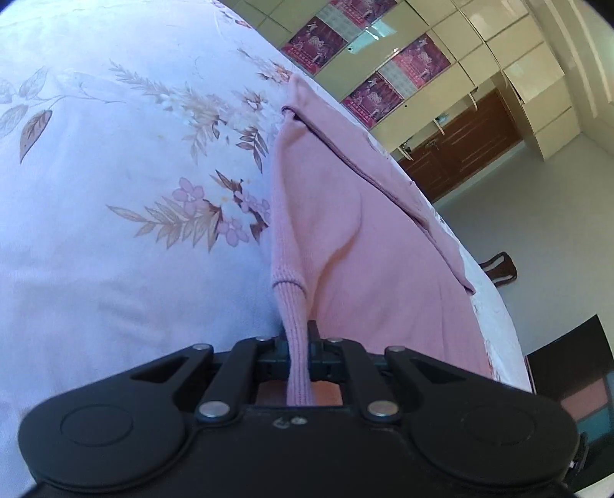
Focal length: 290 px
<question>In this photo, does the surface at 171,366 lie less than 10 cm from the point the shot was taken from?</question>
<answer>yes</answer>
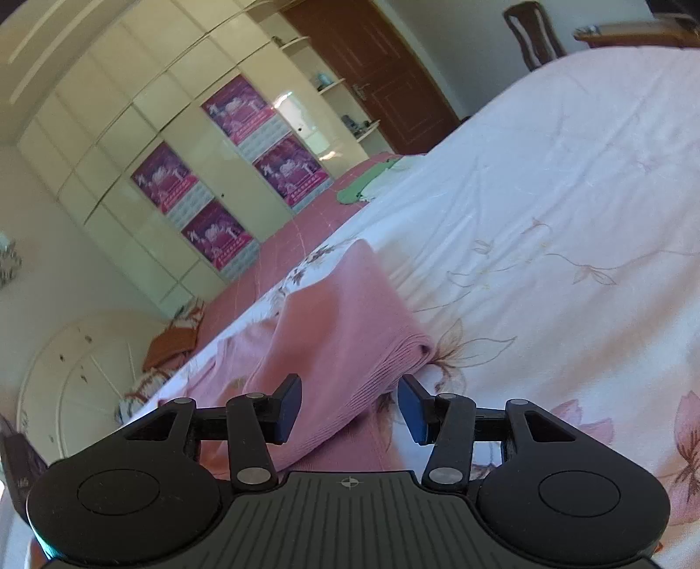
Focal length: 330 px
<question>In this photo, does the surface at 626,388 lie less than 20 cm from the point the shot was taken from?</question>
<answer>yes</answer>
